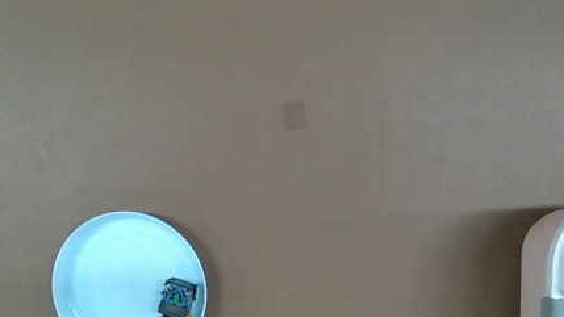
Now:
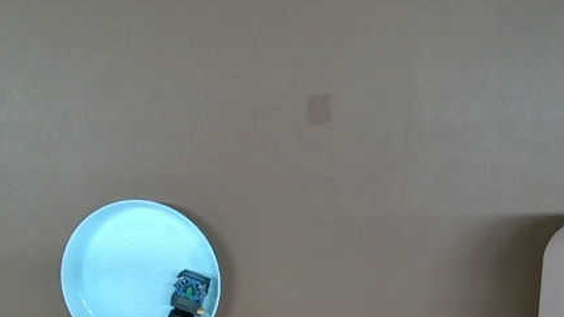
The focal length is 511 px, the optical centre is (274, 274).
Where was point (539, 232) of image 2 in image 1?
[517, 226]
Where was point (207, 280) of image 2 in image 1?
[193, 287]
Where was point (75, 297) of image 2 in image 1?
[67, 309]
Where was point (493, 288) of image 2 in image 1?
[475, 283]
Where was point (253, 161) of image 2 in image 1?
[233, 168]
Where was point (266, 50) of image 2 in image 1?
[241, 61]
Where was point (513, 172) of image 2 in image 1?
[488, 169]
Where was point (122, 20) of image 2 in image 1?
[102, 38]
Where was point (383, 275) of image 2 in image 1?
[365, 275]
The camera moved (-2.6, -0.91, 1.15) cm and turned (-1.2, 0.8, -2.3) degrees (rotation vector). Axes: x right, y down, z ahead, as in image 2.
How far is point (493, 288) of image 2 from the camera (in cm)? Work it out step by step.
In image 1: (475, 283)
Lens distortion: small
Corrected for the turn = (475, 283) rotated by (1.2, -0.8, 2.3) degrees = (466, 280)
Disparity in x = 466 - 493 = -27 px
Pixels from centre = 466 - 274 = 192 px
Depth = (focal length * move right - pixels from centre * move ahead) / disparity = (511 * (-2.6) - 192 * 1.15) / (-27) = (-1328.6 - 220.8) / (-27) = -1549.4 / (-27) = 57.4 cm
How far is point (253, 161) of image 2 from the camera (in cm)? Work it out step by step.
In image 1: (233, 168)
Lens distortion: small
Corrected for the turn = (233, 168) rotated by (1.2, -0.8, 2.3) degrees = (230, 155)
Disparity in x = 230 - 253 = -23 px
Pixels from centre = 230 - 274 = -44 px
Depth = (focal length * move right - pixels from centre * move ahead) / disparity = (511 * (-2.6) - (-44) * 1.15) / (-23) = (-1328.6 - (-50.6)) / (-23) = -1278 / (-23) = 55.6 cm
